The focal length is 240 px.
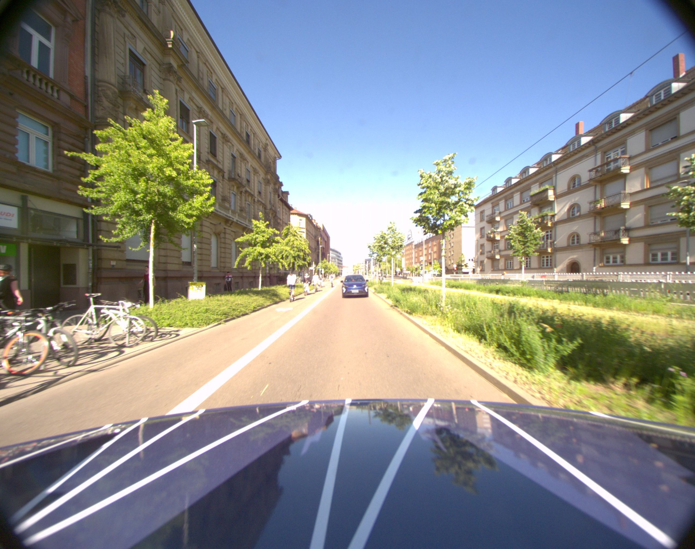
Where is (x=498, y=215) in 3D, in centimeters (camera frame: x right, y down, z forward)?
(2560, -1062, 4176)

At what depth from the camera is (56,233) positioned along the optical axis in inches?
392

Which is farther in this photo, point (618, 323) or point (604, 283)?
point (604, 283)

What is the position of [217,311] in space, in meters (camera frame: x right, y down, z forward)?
(-4.78, 1.25, 8.86)

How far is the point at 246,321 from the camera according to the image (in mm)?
9335

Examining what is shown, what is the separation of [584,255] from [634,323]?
2391 centimetres

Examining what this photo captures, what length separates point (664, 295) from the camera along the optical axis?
35.1ft

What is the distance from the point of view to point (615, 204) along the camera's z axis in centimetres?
2306

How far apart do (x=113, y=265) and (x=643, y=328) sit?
1940 cm

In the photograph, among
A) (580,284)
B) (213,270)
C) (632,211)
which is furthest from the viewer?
(632,211)

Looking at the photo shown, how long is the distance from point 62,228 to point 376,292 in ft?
54.1

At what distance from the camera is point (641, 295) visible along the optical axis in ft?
37.8

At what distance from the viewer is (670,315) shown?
877 centimetres

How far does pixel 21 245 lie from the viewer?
809 cm

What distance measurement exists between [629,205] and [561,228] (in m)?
7.14

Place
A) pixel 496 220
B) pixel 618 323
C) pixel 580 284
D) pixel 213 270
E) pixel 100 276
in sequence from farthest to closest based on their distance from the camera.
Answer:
pixel 496 220, pixel 213 270, pixel 580 284, pixel 100 276, pixel 618 323

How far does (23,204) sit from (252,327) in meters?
8.54

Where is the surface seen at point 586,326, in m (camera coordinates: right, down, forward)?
(7.34, 1.53, 7.56)

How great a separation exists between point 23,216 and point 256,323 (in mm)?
8361

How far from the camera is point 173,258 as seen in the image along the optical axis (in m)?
14.9

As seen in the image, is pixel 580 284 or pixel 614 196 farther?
pixel 614 196

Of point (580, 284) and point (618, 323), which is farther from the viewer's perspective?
point (580, 284)

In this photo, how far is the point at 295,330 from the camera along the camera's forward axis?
25.0 ft
